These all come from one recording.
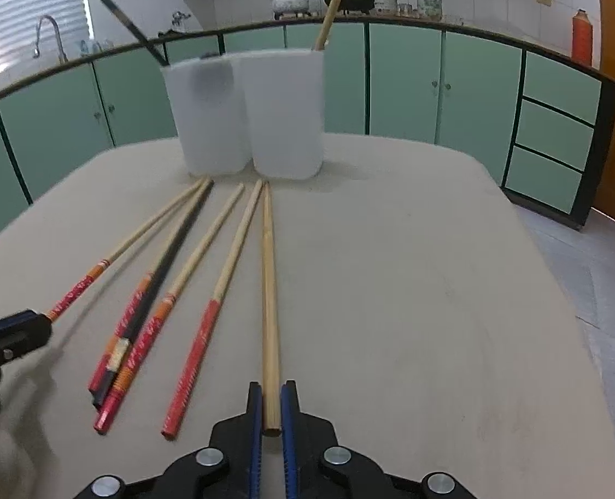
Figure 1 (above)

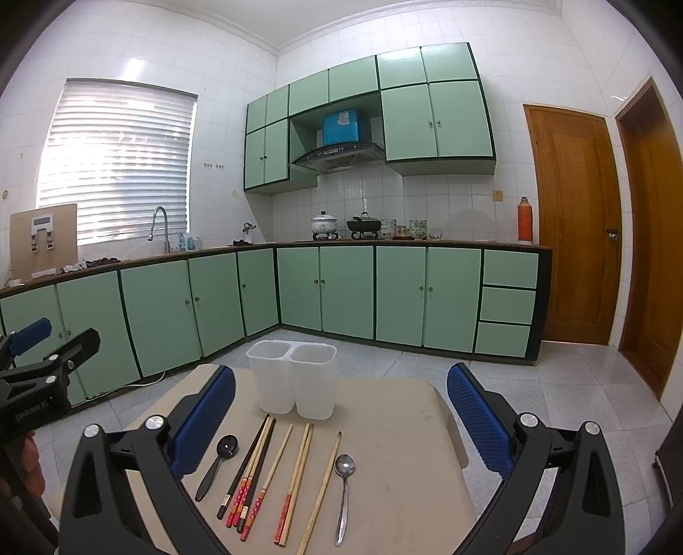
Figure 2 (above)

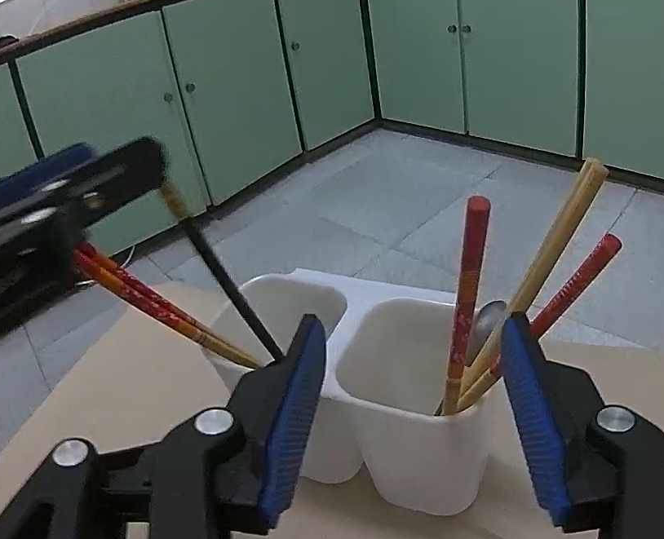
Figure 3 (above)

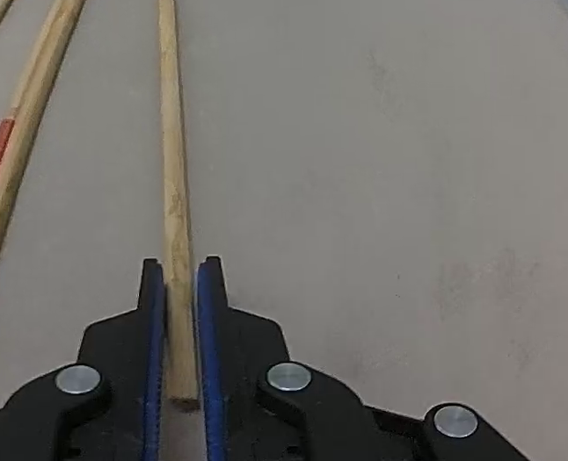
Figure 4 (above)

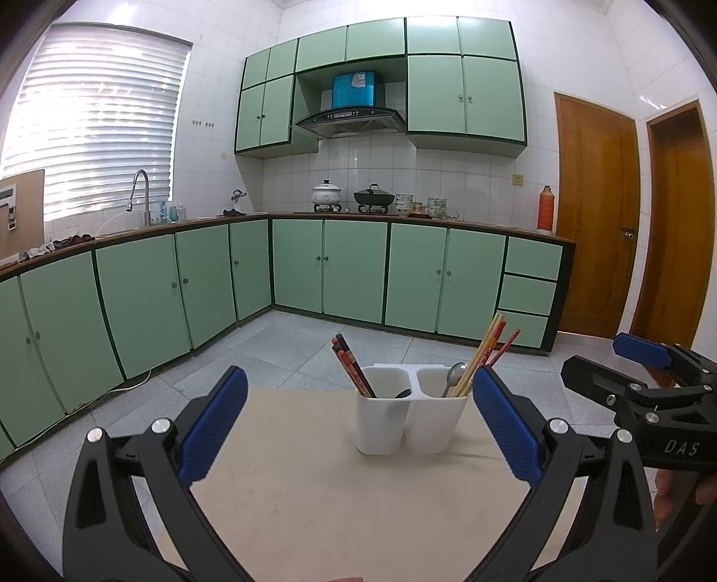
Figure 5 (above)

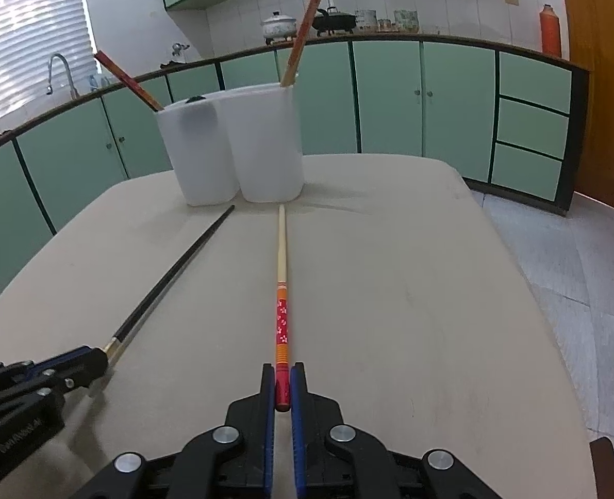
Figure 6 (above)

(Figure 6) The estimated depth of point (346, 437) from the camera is 0.068 metres.
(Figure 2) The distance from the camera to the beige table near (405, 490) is 0.259 metres.
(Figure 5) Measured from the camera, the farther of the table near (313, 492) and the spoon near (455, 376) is the spoon.
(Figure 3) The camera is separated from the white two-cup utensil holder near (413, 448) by 0.223 metres.
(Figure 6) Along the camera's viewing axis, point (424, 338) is 0.170 metres out.
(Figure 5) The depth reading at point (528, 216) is 1.801 metres.
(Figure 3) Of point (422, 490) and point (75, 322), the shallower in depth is point (422, 490).
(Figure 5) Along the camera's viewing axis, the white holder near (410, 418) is 0.342 metres out.
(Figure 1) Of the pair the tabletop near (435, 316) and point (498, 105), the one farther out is point (498, 105).
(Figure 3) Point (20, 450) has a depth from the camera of 0.364 metres.
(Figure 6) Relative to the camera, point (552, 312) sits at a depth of 0.781 metres.
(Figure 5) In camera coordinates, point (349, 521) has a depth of 0.248 metres.
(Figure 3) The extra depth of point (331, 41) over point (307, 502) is 1.522 metres.
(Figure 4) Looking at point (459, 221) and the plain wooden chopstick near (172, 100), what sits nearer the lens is point (459, 221).
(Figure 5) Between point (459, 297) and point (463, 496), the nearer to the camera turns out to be point (463, 496).
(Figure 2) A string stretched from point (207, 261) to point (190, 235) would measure 0.600 metres.
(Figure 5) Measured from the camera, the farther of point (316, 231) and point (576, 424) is point (316, 231).
